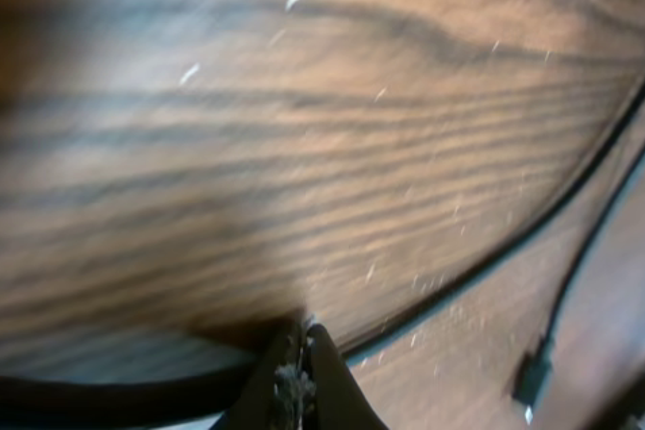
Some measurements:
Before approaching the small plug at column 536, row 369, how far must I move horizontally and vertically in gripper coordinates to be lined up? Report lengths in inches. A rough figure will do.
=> Right 4in and down 4in.
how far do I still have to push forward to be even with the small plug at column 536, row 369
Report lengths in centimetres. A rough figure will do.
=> 8cm.
